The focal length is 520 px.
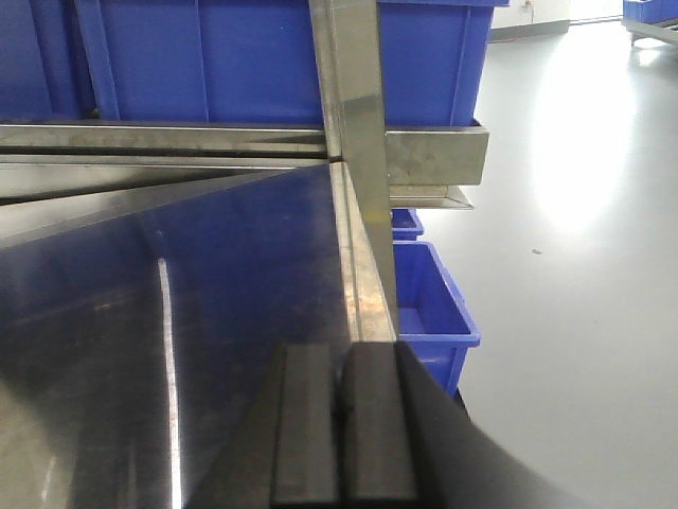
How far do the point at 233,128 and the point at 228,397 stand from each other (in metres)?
0.350

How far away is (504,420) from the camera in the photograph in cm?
124.7

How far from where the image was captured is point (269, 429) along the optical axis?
0.086m

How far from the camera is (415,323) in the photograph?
4.333ft

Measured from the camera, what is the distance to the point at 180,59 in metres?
0.577

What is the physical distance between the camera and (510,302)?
163.4cm

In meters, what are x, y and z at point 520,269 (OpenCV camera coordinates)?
(0.626, 0.115, 1.785)

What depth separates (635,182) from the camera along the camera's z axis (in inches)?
93.90

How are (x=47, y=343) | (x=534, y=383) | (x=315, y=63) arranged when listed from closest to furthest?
(x=47, y=343)
(x=315, y=63)
(x=534, y=383)

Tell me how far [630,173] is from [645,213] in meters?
0.444

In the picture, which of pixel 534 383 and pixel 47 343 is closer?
pixel 47 343

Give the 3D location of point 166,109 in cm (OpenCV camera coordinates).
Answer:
(-18.6, -13.8, 57.5)

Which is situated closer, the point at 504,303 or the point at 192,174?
the point at 192,174

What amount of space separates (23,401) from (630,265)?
1.896 meters

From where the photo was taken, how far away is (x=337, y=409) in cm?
9.2

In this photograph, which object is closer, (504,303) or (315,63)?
(315,63)

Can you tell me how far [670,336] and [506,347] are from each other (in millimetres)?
428

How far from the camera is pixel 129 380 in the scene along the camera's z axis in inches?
11.35

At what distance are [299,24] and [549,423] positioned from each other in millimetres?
1106

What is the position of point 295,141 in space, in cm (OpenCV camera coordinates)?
(-4.4, -10.0, 55.4)

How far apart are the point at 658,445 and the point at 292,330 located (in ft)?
4.037

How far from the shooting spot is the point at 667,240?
1892mm

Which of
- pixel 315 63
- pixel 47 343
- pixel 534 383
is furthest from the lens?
pixel 534 383
